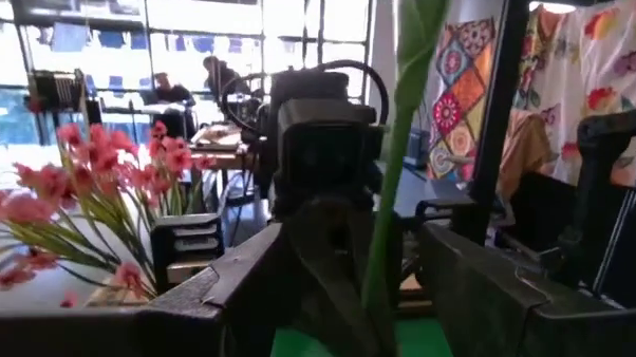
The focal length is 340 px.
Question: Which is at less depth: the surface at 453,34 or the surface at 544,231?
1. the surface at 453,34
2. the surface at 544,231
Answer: 2

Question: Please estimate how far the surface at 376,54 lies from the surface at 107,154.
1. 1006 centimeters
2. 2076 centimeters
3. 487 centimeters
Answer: 3

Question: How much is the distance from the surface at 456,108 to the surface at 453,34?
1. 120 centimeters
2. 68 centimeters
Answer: 2

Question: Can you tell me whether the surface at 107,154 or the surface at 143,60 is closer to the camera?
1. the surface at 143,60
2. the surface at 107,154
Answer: 2

